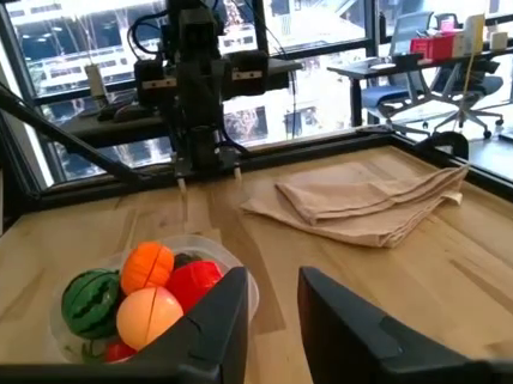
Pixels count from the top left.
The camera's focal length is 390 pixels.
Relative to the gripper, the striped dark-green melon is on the left.
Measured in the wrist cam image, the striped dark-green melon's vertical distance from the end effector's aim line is 118 mm down.
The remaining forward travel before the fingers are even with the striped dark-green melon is 175 mm.
